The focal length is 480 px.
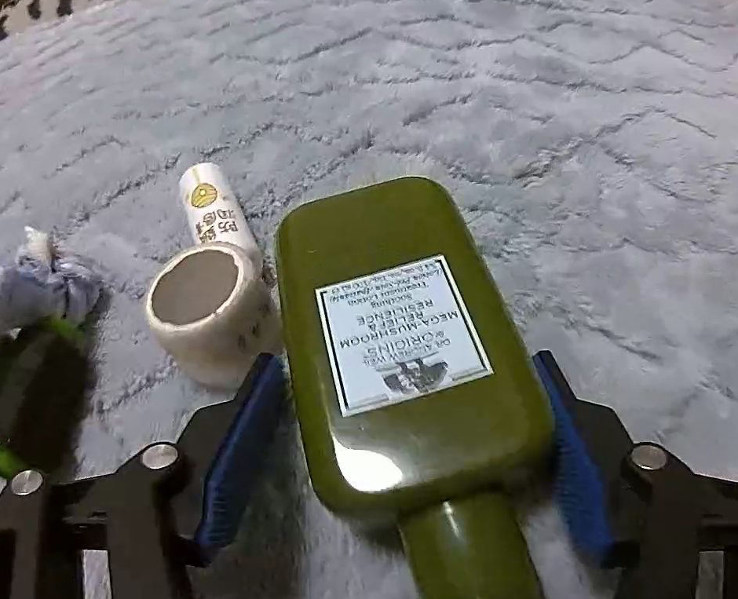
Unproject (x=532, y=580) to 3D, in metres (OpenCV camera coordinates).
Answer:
(0.029, 0.054, 0.077)

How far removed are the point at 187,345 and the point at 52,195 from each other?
16.4 cm

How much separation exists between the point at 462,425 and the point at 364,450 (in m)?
0.02

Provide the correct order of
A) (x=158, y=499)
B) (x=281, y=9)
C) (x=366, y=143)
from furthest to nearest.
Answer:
(x=281, y=9) → (x=366, y=143) → (x=158, y=499)

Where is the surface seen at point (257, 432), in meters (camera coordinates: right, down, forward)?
(-0.024, 0.029, 0.100)

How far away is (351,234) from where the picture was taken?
0.12m

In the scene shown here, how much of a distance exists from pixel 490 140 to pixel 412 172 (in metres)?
0.04

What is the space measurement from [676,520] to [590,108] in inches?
8.42

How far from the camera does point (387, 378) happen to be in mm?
94

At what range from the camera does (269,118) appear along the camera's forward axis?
0.739ft

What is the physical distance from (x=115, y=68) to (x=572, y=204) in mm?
337

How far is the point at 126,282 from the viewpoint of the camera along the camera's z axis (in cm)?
16.7

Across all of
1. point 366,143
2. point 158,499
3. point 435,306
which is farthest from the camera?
point 366,143

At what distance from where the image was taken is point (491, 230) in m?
0.16

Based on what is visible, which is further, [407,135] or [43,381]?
[407,135]

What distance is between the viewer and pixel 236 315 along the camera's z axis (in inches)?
4.71

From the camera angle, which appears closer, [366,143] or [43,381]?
[43,381]

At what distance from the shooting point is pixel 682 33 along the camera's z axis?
284mm

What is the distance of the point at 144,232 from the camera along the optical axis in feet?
0.60

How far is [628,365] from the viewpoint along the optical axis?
0.12 m

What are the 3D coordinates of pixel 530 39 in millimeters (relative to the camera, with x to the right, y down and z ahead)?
(103, -165, 266)

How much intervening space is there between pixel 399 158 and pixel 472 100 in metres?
0.06

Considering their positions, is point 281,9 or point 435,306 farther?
point 281,9
